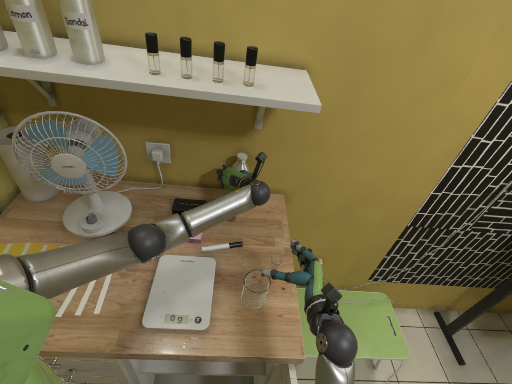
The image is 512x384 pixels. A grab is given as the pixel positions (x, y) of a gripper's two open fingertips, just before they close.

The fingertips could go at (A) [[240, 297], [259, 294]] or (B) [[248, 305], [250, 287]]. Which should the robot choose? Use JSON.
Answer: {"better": "B", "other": "finger_hits_object"}

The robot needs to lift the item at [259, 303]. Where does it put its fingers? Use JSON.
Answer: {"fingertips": [[238, 291], [269, 300]]}

